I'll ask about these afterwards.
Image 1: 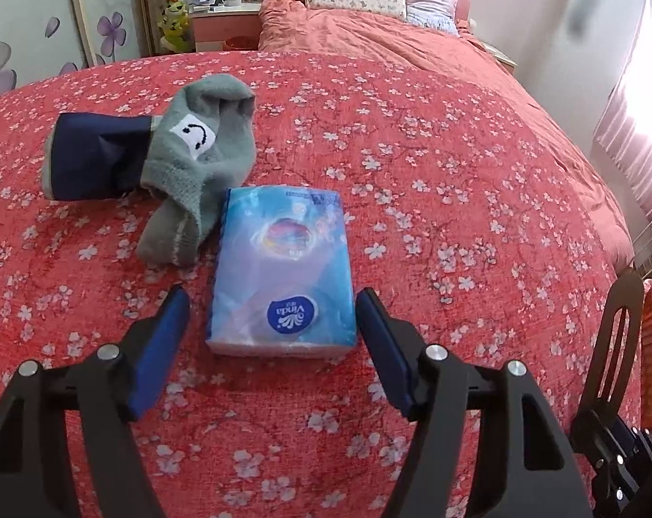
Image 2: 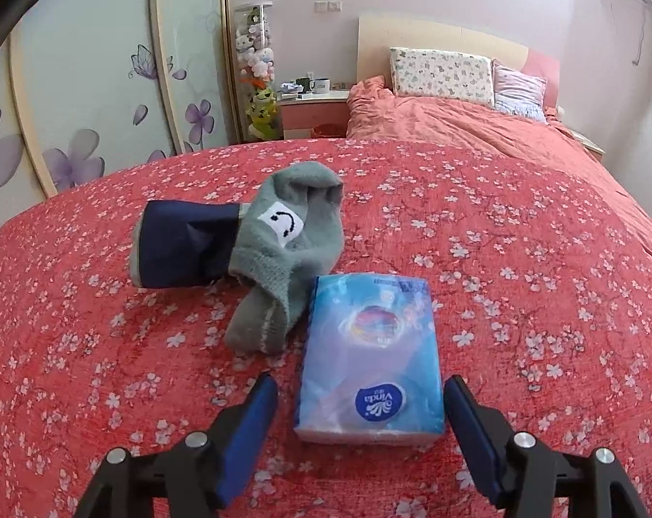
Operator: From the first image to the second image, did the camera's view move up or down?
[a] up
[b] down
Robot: a
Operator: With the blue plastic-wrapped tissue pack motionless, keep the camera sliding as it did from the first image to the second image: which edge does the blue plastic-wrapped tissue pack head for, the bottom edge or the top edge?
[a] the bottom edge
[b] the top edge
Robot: a
